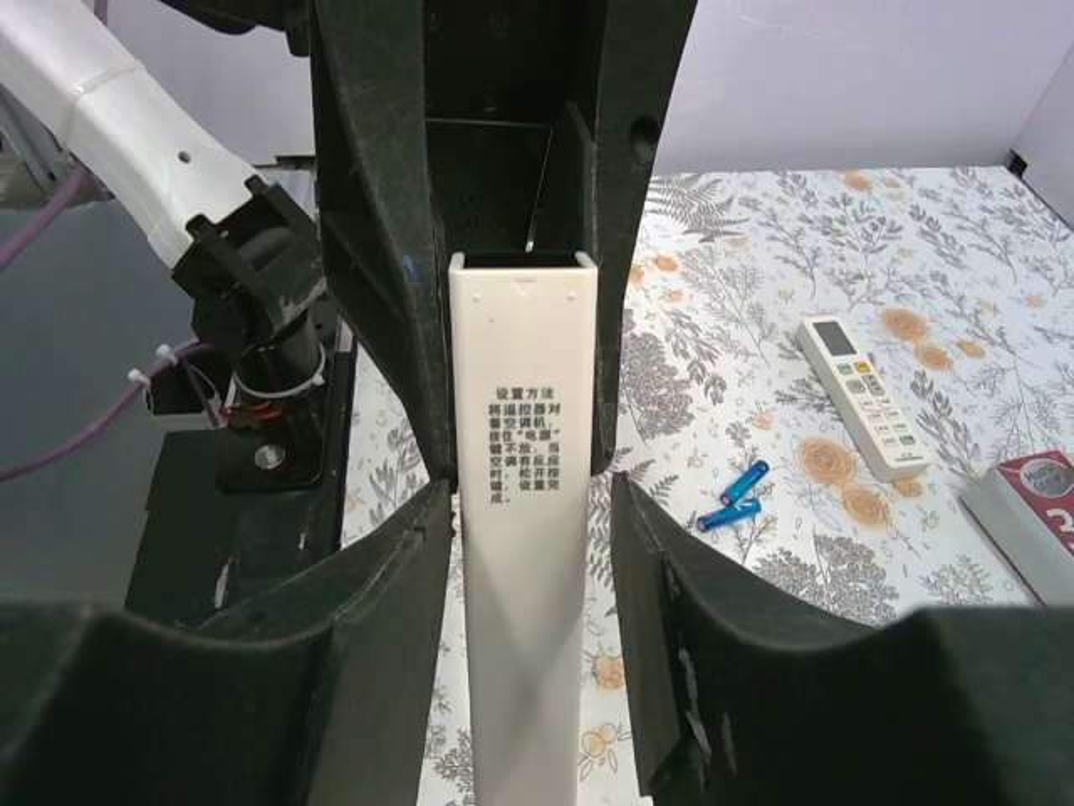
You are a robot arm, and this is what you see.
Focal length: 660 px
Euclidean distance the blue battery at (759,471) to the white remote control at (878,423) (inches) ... 3.8
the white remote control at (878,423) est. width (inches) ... 1.5
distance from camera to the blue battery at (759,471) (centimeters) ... 44.9
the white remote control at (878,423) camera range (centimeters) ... 46.4
